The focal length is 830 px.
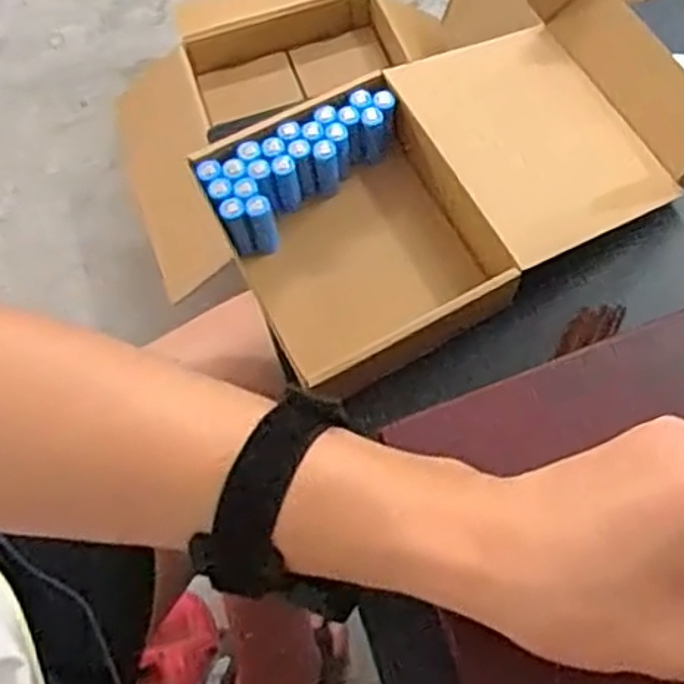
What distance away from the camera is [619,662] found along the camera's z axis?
0.956 ft

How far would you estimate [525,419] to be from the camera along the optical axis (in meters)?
0.369

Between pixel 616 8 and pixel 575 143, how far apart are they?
0.371 feet

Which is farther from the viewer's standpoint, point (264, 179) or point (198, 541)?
point (264, 179)

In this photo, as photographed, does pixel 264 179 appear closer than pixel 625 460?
No

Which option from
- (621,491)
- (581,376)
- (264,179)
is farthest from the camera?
(264,179)

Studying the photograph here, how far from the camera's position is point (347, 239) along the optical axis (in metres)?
0.537

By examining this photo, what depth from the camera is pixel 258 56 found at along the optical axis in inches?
47.78

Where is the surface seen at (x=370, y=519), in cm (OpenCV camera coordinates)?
(1.1, 5.7, 29.8)

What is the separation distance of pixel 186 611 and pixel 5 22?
1063 millimetres

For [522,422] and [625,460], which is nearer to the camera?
[625,460]

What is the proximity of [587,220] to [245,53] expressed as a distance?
33.67 inches

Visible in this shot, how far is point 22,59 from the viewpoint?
1479mm

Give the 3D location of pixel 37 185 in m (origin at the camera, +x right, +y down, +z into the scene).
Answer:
(-0.465, -0.251, 1.351)

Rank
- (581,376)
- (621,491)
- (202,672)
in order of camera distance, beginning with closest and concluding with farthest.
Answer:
(621,491) < (581,376) < (202,672)

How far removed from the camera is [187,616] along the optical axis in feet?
3.596

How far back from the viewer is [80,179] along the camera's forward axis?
133.6 cm

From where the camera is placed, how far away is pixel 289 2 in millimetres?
1170

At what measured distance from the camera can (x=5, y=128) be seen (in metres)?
1.455

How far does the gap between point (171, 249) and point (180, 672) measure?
1.953ft

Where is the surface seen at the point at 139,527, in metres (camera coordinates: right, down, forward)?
(-0.071, 0.064, 0.339)

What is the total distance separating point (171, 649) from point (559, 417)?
2.501 feet

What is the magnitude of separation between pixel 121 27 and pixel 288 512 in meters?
1.371
